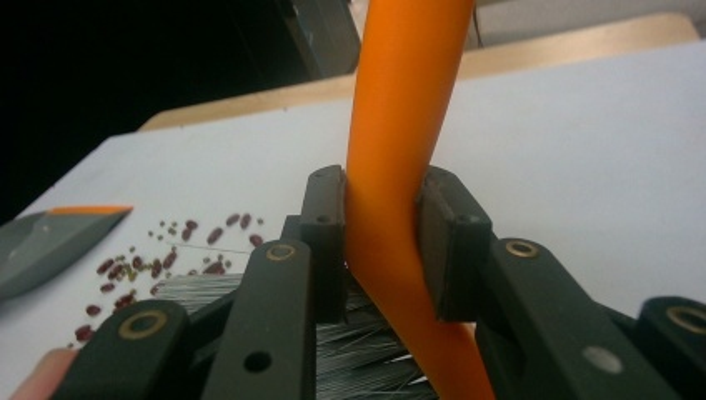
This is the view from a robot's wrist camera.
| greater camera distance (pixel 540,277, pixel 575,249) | pixel 575,249 |
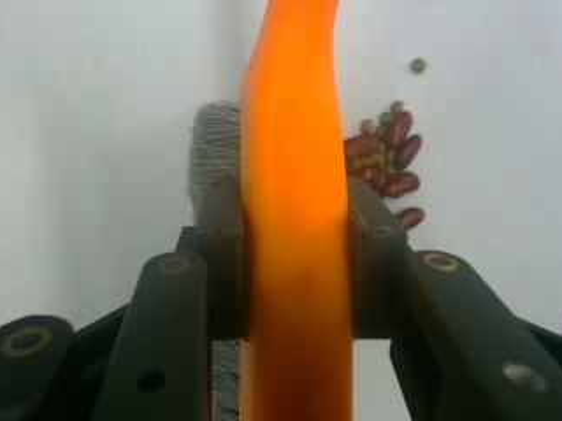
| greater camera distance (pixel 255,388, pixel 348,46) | pixel 348,46 |
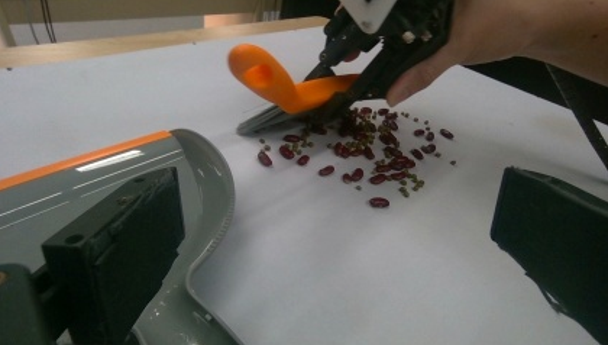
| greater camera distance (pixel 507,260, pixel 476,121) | pixel 476,121 |
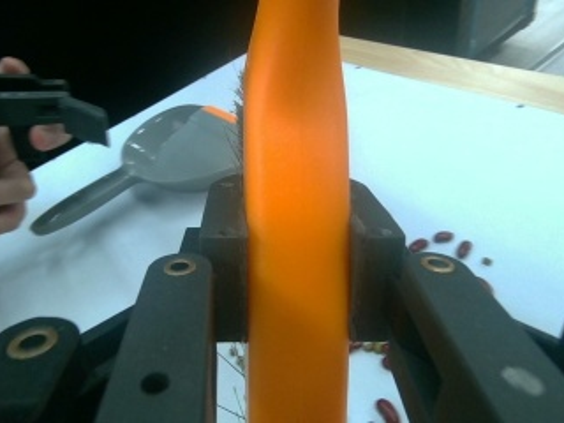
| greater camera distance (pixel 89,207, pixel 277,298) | pixel 89,207 |
